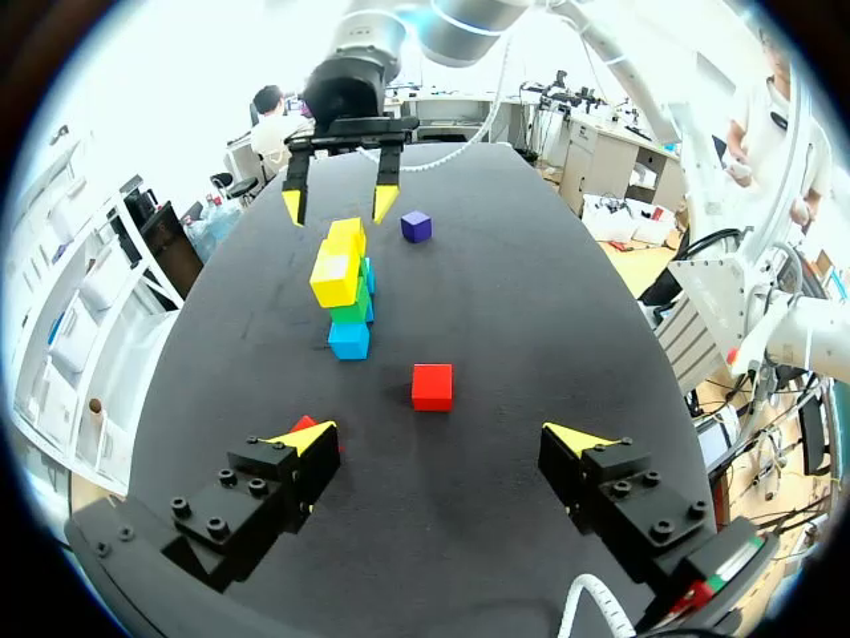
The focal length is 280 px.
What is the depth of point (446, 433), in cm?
21.8
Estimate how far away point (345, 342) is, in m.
0.240
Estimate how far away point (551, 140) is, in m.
1.937
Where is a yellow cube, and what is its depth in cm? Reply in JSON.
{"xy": [335, 271], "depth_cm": 20.9}
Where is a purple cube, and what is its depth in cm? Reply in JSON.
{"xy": [415, 222], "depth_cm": 35.4}
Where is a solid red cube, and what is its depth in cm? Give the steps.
Position in the image: (432, 378)
Edges: (432, 364), (432, 411)
Size in the image = 411 − 364 = 47 px
True size ≈ 3.8 cm
Distance from the camera = focal length × true size ÷ size in the image = 280 × 3.8 ÷ 47 = 22.6 cm
